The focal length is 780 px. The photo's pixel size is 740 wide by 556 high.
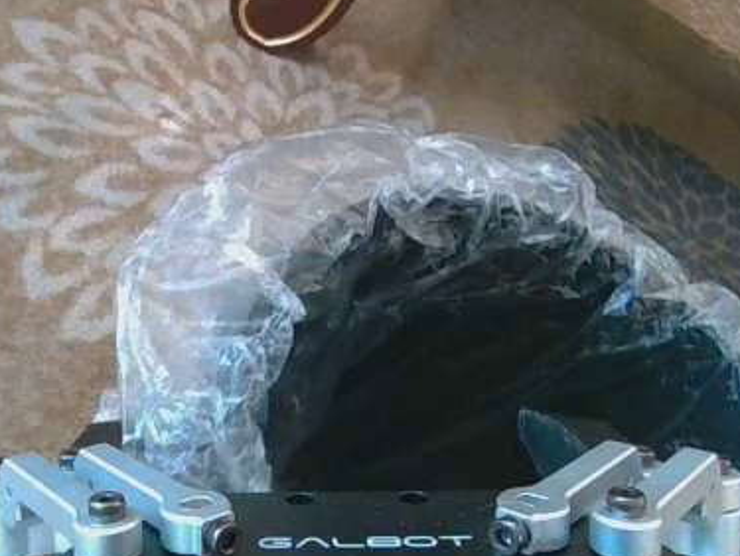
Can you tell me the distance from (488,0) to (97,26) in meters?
0.526

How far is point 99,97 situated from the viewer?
1.880ft

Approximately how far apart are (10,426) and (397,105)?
47.4 cm

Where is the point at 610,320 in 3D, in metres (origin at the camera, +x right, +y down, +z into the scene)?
(0.090, 0.016, 0.305)

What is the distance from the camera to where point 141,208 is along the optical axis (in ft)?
1.756

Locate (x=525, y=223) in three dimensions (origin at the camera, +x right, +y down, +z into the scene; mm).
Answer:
(55, -20, 284)

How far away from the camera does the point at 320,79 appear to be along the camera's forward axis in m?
0.715

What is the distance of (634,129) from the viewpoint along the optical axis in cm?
95.0

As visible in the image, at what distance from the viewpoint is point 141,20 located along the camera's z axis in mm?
643

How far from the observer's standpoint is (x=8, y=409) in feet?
1.367

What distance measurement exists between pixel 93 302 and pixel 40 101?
173 millimetres

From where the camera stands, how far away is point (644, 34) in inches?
44.23

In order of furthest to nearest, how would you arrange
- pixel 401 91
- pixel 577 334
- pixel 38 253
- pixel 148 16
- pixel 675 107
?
1. pixel 675 107
2. pixel 401 91
3. pixel 148 16
4. pixel 38 253
5. pixel 577 334

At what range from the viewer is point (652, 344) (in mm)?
304

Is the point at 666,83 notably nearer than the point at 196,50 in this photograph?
No

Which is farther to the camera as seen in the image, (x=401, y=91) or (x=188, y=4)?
(x=401, y=91)

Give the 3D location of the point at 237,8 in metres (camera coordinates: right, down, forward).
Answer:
(-0.119, -0.241, 0.679)

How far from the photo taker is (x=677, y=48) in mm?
1151

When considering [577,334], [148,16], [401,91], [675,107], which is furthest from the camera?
[675,107]

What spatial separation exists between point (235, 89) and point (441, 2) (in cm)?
35.8

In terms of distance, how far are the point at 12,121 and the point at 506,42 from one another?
0.599 m

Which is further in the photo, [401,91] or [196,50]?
[401,91]

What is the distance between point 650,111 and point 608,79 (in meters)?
0.065
